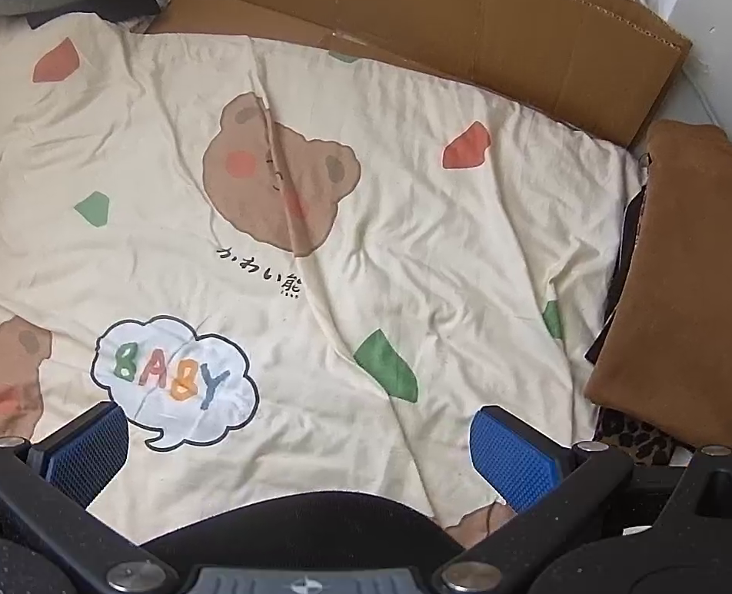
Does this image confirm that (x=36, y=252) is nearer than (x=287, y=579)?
No

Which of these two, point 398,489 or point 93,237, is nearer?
point 398,489

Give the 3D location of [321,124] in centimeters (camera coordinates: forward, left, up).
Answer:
(65.2, 5.1, 20.2)

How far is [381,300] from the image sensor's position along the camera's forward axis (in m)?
0.564

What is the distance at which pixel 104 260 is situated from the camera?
0.567 m

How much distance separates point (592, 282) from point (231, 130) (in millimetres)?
444

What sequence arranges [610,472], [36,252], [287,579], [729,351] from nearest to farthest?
[287,579] < [610,472] < [729,351] < [36,252]

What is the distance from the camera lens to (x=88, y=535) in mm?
61

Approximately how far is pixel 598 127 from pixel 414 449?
45.0 cm

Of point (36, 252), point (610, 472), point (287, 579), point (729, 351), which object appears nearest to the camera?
point (287, 579)

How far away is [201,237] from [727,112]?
2.069ft

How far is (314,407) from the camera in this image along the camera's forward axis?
0.514 metres

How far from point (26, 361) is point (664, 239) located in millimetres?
644

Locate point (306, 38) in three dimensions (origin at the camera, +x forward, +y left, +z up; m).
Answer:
(0.736, 0.078, 0.360)

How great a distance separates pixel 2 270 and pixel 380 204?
43.5cm

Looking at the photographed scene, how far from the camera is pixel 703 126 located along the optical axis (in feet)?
1.777

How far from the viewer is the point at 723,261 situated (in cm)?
48.1

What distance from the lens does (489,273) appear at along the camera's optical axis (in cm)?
58.0

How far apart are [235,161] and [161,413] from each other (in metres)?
0.293

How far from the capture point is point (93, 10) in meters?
0.680

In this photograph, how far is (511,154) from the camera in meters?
0.643

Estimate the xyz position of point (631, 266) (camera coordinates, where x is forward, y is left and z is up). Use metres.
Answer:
(0.489, -0.246, 0.026)
